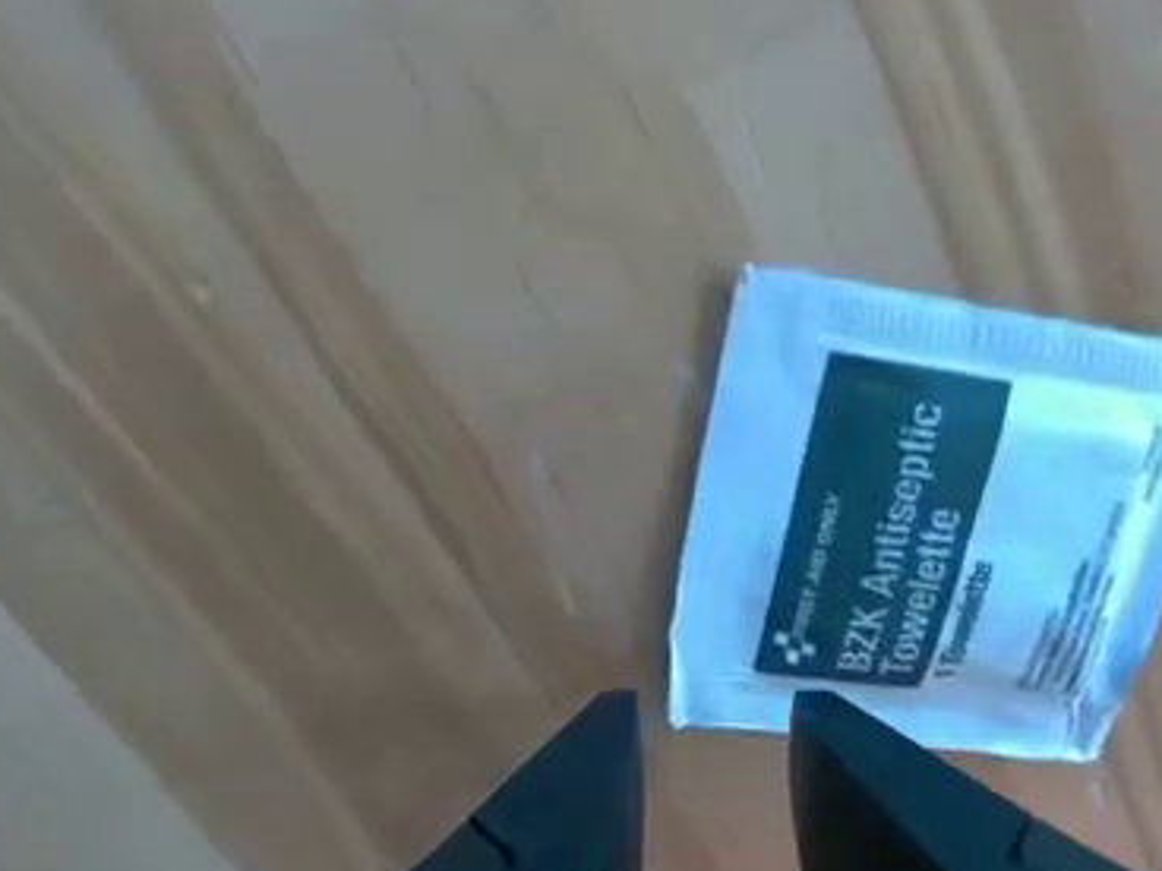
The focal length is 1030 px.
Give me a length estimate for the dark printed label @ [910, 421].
3.8 cm end to end.

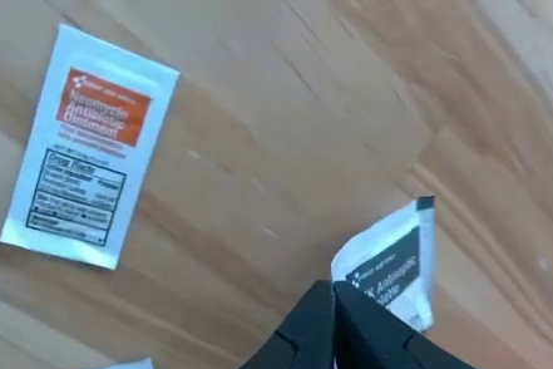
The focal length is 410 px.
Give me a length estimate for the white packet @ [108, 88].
6.7 cm end to end.

